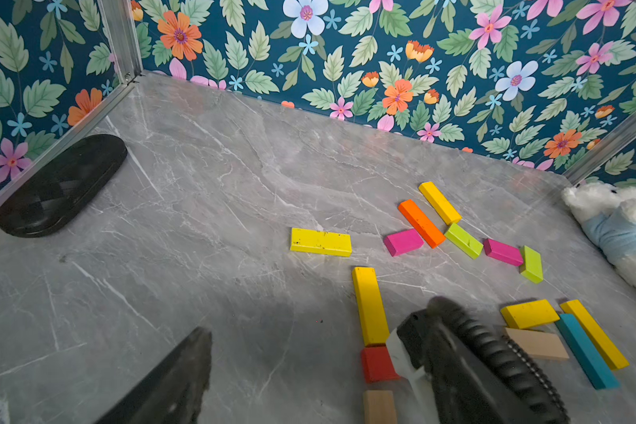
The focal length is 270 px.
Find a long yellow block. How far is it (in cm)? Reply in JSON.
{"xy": [307, 240], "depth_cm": 37.7}
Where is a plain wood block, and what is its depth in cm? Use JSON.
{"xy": [541, 345], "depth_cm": 36.7}
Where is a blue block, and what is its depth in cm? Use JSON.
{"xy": [591, 362], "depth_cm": 36.8}
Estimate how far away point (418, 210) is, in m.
0.480
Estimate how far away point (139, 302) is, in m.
0.286
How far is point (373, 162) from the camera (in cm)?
56.4
